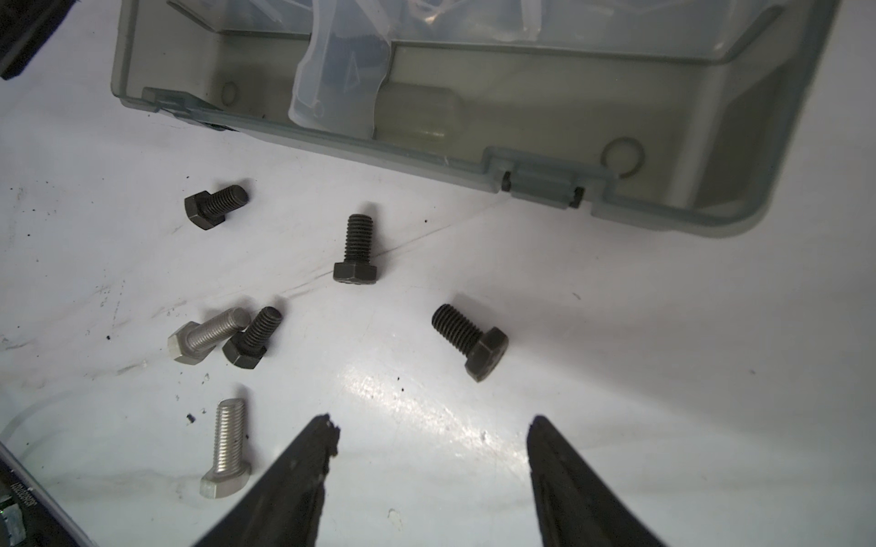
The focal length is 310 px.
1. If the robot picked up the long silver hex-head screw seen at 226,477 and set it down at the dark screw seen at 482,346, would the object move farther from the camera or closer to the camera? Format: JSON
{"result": "closer"}
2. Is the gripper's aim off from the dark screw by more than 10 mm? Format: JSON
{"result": true}
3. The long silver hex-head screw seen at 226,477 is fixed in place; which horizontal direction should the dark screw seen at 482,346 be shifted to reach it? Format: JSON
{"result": "left"}
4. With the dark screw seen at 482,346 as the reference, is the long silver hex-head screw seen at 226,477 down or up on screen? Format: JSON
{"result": "down"}
